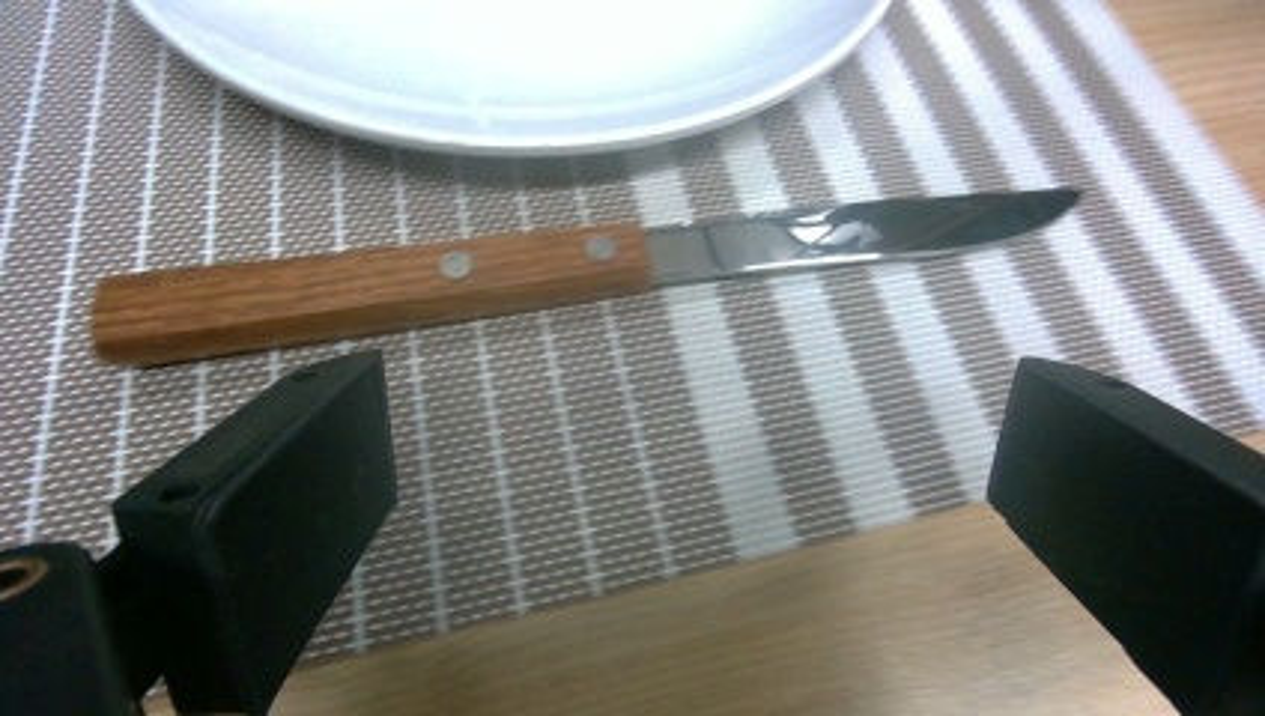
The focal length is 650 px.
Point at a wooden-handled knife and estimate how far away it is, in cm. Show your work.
Position in the image: (523, 267)
Endpoints: (89, 325), (1062, 217)
Size in pixels = sqrt((1062 - 89)^2 + (325 - 217)^2) = 979 px
Actual size ≈ 19.8 cm
Distance = focal length * actual size / size in pixels = 650 * 19.8 / 979 = 13.1 cm
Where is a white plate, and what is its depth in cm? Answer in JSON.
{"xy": [508, 76], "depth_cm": 15.3}
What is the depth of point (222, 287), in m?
0.114
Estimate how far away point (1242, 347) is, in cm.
13.8
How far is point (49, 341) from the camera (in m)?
0.120
